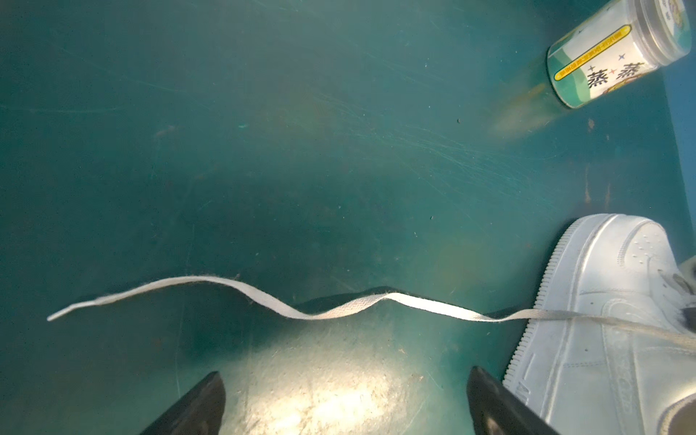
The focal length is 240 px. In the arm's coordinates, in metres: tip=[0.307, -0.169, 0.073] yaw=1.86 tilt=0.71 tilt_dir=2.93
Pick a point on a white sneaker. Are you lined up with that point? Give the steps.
White sneaker: at (600, 378)
Going straight down, the gripper lands at: (301, 342)
Error right in the picture: about 0.189 m
Error up in the picture: about -0.025 m
Picture right, in the arm's axes = (cos(yaw), sin(yaw)) = (cos(1.86), sin(1.86)) = (-0.285, 0.958)
Picture up, in the arm's axes = (-sin(yaw), cos(yaw)) = (-0.958, -0.285)
Move = error right * picture right + error up * picture up = 0.189 * (-0.285, 0.958) + (-0.025) * (-0.958, -0.285) = (-0.030, 0.188) m
Goal = tip + move = (0.307, -0.169) + (-0.030, 0.188) = (0.277, 0.019) m
Length of the move = sqrt((-0.030)^2 + 0.188^2) = 0.190 m
Lined up (within 0.02 m)? 0.190 >= 0.02, so no
